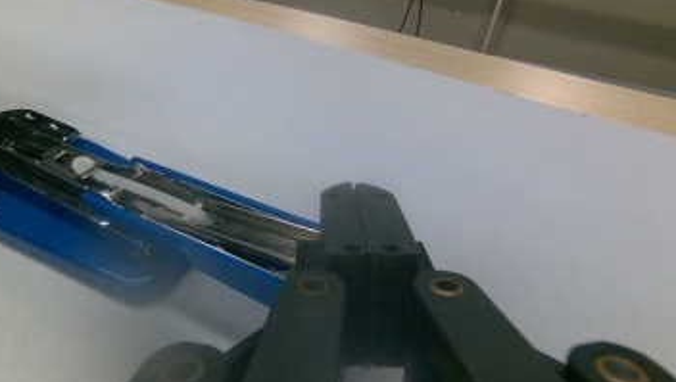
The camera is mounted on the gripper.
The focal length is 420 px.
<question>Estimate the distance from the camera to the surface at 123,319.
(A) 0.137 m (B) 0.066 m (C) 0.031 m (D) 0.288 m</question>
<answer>A</answer>
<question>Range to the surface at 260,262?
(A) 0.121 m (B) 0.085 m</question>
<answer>A</answer>
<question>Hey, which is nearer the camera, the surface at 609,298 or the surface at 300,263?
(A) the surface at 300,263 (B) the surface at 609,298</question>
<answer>A</answer>
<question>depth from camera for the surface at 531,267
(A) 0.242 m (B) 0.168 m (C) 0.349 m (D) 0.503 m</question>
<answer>B</answer>
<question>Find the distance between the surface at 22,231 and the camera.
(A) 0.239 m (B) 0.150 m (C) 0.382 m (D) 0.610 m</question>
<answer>B</answer>
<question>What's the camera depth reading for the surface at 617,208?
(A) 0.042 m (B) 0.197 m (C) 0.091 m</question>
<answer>B</answer>
